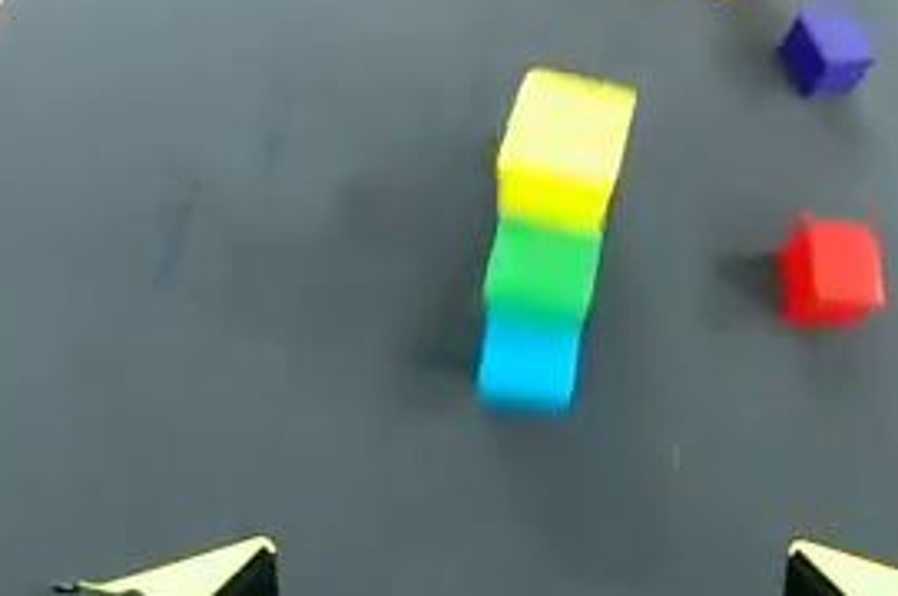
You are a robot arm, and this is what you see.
In reality, the green cube at x=545, y=269 is 32mm wide.
Along the camera's viewing axis, the placed yellow cube at x=568, y=134 is 181mm out.
In the real scene, the purple cube at x=823, y=51 and the blue cube at x=531, y=352 are separated by 185mm, point to point.
